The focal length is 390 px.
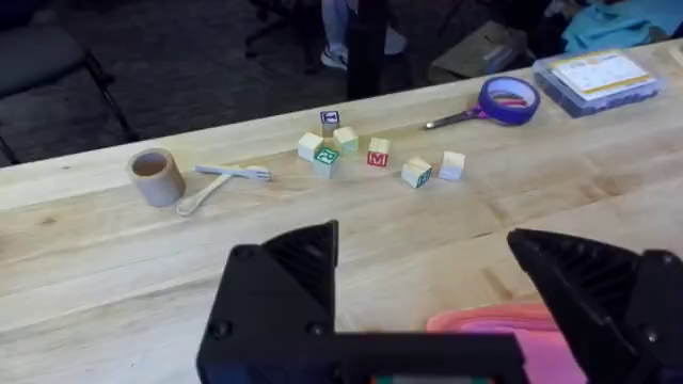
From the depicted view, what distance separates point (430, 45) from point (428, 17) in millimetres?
265

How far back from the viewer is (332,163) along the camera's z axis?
0.551 m

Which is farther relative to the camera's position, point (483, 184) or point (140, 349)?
point (483, 184)

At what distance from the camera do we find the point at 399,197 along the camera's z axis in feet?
1.788

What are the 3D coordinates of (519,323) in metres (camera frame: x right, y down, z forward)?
(0.181, 0.128, 0.390)

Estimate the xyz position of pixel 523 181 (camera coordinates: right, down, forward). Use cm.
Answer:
(26.8, -2.1, 56.2)

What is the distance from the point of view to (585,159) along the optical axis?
58.8 cm

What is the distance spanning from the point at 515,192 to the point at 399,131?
195mm

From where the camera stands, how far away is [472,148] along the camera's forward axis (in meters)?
0.598

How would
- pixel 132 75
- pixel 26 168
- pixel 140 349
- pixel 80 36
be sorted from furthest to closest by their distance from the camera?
1. pixel 80 36
2. pixel 132 75
3. pixel 26 168
4. pixel 140 349

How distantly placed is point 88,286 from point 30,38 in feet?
4.331

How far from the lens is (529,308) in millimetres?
423

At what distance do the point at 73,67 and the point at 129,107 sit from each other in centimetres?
34.8

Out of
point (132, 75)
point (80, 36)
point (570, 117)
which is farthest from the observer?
point (80, 36)

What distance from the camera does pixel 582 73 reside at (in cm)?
65.7

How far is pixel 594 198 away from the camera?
547mm

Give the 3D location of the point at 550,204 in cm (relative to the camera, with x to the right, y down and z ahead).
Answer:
(29.5, 1.1, 54.1)

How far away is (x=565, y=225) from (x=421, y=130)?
0.805ft

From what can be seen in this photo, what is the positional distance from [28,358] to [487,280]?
0.523 m

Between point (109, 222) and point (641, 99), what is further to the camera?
point (641, 99)

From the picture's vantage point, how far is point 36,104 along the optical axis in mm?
1649

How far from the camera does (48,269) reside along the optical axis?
18.81 inches

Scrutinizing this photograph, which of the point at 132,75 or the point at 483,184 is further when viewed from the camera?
the point at 132,75
